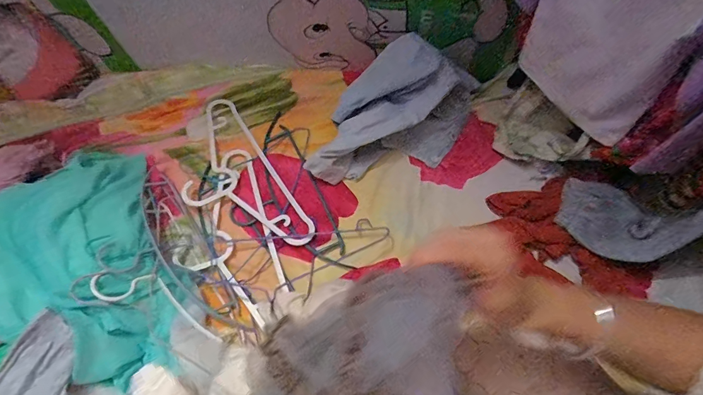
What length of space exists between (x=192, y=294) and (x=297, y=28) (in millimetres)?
528

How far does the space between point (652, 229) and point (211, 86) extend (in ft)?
2.834

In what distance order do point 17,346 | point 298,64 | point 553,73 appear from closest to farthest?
point 17,346 → point 553,73 → point 298,64

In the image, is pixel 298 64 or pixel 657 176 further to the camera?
pixel 298 64

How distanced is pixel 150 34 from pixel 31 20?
25.2 cm

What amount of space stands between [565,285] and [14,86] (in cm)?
117.7

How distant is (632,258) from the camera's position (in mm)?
618

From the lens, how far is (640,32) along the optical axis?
0.450 m

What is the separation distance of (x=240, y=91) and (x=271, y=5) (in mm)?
188

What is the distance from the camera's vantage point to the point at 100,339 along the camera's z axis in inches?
21.32

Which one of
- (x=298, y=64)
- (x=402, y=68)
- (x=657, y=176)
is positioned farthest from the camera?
(x=298, y=64)

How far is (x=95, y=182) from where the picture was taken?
66.6cm

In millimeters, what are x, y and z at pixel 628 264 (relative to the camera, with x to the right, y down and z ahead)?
(456, 109, 622)

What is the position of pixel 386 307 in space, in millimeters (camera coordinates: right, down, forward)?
(28, 87, 298)

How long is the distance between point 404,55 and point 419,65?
0.117 feet

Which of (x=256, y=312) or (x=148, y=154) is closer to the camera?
(x=256, y=312)

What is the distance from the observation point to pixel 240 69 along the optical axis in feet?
2.623

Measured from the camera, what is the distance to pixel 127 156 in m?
0.733

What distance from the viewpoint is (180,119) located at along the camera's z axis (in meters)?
0.799

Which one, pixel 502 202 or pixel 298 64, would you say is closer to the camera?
pixel 502 202

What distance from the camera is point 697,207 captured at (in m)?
0.544

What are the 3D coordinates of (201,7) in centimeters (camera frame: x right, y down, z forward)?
(-29.1, -36.8, 73.3)

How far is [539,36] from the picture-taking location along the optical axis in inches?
25.12
